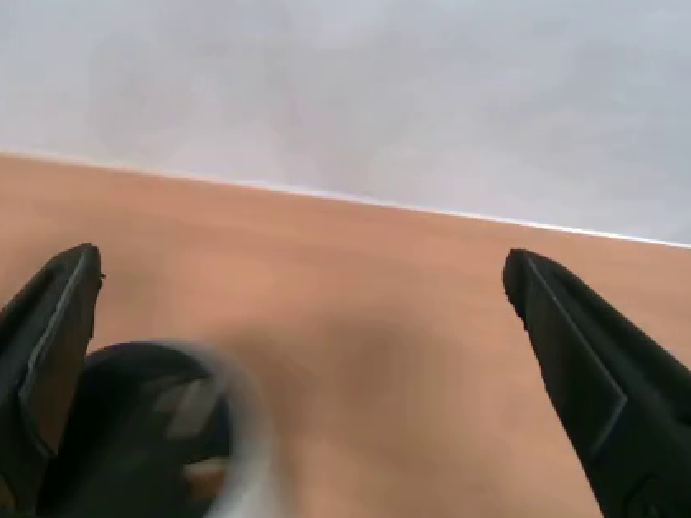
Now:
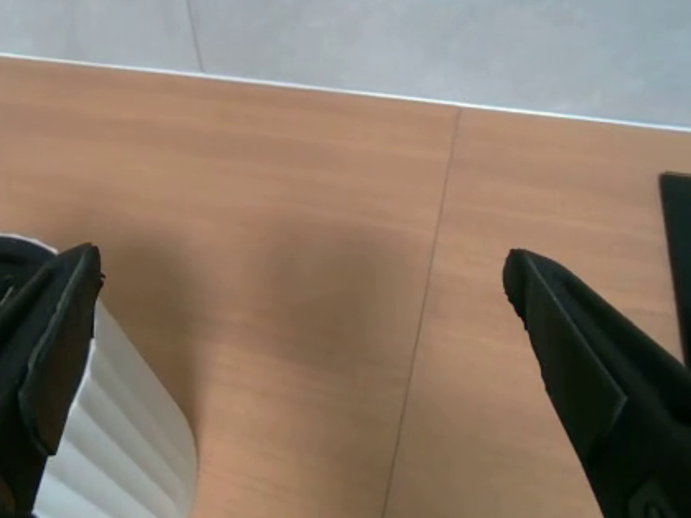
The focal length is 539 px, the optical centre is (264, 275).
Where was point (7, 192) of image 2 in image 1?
[111, 285]
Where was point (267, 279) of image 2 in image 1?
[346, 380]
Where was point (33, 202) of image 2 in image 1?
[134, 295]
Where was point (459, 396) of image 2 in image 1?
[532, 508]
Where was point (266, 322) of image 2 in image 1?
[344, 421]
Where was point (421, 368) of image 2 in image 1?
[494, 477]
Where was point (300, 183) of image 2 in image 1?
[377, 291]
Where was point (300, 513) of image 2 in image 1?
out of view
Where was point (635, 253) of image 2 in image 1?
out of view
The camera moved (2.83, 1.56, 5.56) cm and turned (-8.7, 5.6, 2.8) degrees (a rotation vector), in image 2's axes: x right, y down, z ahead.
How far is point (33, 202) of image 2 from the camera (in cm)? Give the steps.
In image 1: (134, 295)
Lens distortion: small
Corrected for the turn = (134, 295) rotated by (8.7, -5.6, -2.8) degrees = (75, 220)
Shift in x = 75 - 33 = 42 px
Pixels from centre = 75 - 264 = -189 px
Depth = (focal length * move right - pixels from centre * move ahead) / shift = (539 * 2.83 - (-189) * 5.56) / 42 = (1525.37 - (-1050.84)) / 42 = 2576.21 / 42 = 61.3 cm
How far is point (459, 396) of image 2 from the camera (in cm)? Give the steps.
In image 1: (532, 508)
Lens distortion: small
Corrected for the turn = (532, 508) rotated by (8.7, -5.6, -2.8) degrees = (466, 398)
Shift in x = 466 - 459 = 7 px, too small to triangulate
Estimated depth ~ 42.3 cm
